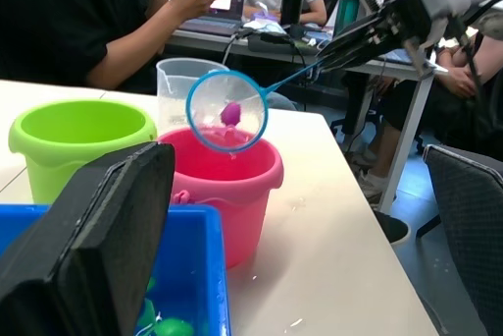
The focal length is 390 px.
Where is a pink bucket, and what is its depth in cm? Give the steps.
Pixel: (232, 183)
Edge pixels: (183, 203), (281, 181)
Size in the image = sqrt((281 - 183)**2 + (203 - 181)**2) = 100 px
Actual size ~ 7.8 cm
Distance = focal length * actual size / size in the image = 390 * 7.8 / 100 = 30.4 cm
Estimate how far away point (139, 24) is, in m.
1.074
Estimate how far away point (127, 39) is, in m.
0.889
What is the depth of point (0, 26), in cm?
83.7
